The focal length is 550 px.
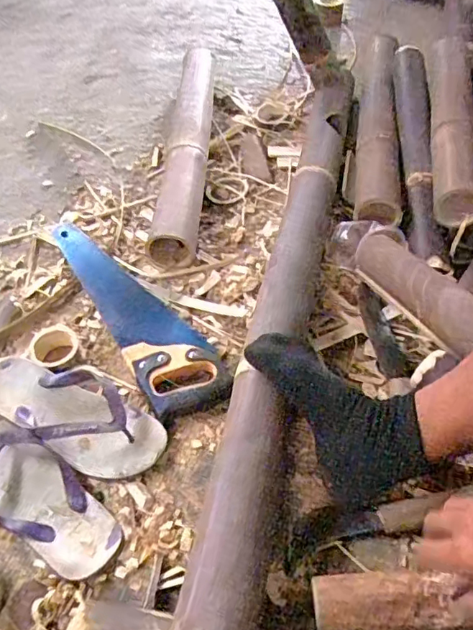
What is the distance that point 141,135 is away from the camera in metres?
1.119

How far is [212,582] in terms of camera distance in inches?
19.28

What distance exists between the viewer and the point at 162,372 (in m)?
0.726

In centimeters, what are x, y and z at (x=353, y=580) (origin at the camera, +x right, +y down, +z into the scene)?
(11.3, 25.6, 52.9)

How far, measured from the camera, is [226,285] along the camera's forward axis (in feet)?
2.773

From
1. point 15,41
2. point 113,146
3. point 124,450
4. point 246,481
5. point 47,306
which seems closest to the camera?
point 246,481

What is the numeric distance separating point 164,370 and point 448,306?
371mm

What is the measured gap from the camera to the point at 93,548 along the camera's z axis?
59.3cm

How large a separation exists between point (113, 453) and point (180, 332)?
205 mm

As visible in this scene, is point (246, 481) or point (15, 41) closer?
point (246, 481)

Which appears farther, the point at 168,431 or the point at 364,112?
the point at 364,112

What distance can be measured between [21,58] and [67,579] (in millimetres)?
1222

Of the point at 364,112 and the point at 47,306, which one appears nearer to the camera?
the point at 47,306

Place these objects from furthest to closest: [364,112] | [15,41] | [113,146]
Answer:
[15,41]
[113,146]
[364,112]

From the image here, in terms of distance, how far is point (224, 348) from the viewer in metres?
0.770

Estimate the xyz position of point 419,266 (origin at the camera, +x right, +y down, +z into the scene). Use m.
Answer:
(0.253, -0.066, 0.759)

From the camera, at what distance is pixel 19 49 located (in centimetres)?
135.3

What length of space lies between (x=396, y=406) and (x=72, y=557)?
0.389 meters

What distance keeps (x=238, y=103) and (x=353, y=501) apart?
885 mm

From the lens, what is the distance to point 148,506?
63.2 cm

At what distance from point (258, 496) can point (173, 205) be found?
0.509 meters

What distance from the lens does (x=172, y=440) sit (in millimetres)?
681

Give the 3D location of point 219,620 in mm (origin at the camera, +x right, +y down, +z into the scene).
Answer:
(-15, 262, 470)
